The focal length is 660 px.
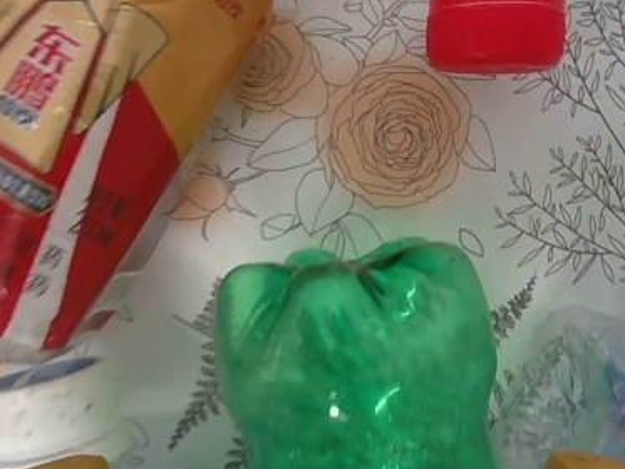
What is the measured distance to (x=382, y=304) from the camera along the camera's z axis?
0.13 meters

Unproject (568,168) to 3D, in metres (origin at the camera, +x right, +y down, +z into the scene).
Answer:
(0.070, -0.018, 0.180)

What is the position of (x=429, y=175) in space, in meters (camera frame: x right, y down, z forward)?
(0.032, -0.016, 0.180)

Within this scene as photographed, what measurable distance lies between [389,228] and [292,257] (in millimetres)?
28

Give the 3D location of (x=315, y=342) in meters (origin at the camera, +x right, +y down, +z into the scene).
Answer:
(0.001, 0.021, 0.130)

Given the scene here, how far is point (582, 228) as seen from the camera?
0.18m

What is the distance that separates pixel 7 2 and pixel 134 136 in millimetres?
32

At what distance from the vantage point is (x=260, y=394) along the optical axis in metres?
0.13

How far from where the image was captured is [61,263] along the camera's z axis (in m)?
0.13

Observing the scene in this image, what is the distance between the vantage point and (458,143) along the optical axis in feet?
0.59

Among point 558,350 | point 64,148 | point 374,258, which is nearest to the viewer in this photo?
point 64,148

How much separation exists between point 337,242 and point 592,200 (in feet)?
0.23

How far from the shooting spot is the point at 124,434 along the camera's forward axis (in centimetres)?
15.0

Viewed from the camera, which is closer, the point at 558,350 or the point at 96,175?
the point at 96,175

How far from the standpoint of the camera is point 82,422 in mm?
141

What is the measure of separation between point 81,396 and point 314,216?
2.94 inches

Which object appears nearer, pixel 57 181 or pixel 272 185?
pixel 57 181

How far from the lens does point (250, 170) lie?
0.18 meters

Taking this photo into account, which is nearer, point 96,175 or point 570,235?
point 96,175

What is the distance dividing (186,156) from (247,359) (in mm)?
45

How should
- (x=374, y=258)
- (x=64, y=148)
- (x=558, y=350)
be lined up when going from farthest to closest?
(x=558, y=350)
(x=374, y=258)
(x=64, y=148)

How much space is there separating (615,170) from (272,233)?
0.315ft

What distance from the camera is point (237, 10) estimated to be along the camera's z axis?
0.14m
